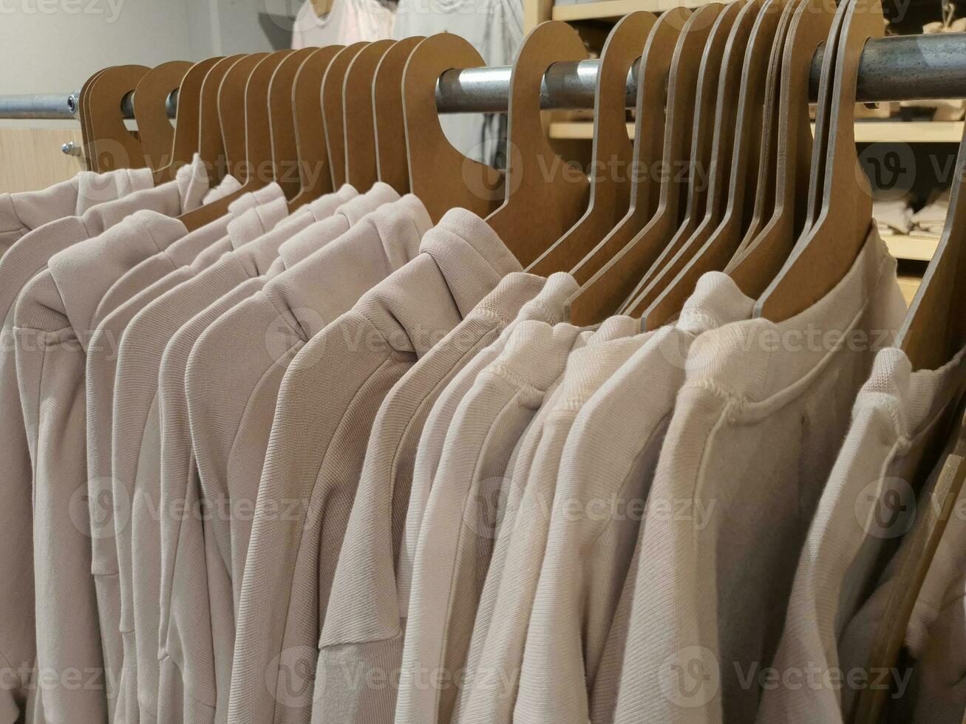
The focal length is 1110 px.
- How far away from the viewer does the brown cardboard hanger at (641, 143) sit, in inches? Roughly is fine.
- ~33 in
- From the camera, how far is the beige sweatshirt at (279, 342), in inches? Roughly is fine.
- ~32 in
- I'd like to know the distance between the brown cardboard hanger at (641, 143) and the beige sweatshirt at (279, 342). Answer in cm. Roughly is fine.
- ~31 cm
